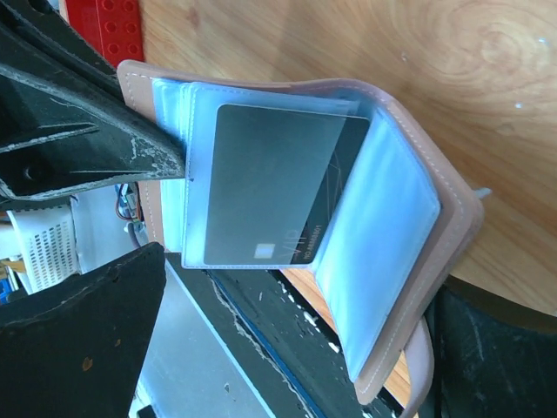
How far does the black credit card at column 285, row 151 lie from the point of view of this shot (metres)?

0.137

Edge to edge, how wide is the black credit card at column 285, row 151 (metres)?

0.052

